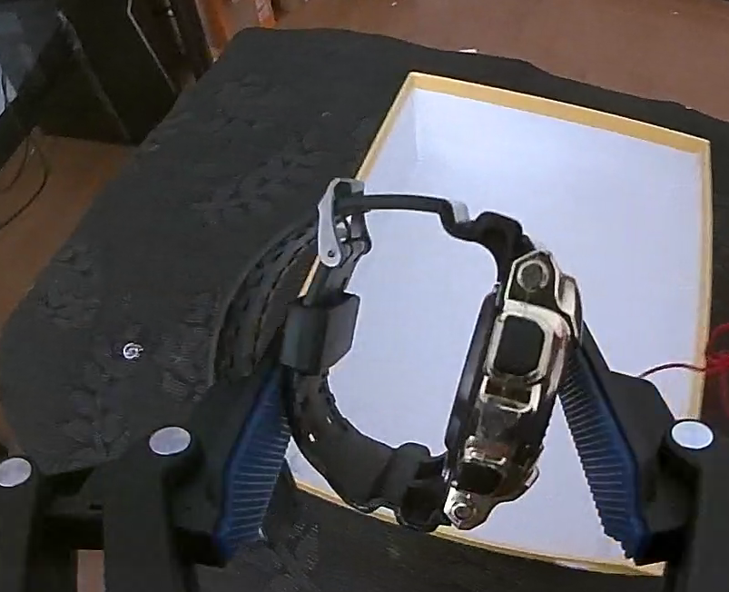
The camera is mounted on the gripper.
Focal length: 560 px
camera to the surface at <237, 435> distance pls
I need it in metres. 0.088 m.
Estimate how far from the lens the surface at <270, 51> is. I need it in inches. The depth is 23.4 in.
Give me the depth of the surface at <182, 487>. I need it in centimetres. I'd say 7.8 cm.
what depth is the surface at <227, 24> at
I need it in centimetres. Estimated at 112.2 cm.
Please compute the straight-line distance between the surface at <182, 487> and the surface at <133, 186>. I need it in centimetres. Looks like 50.2 cm.
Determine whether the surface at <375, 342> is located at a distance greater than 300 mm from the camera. Yep
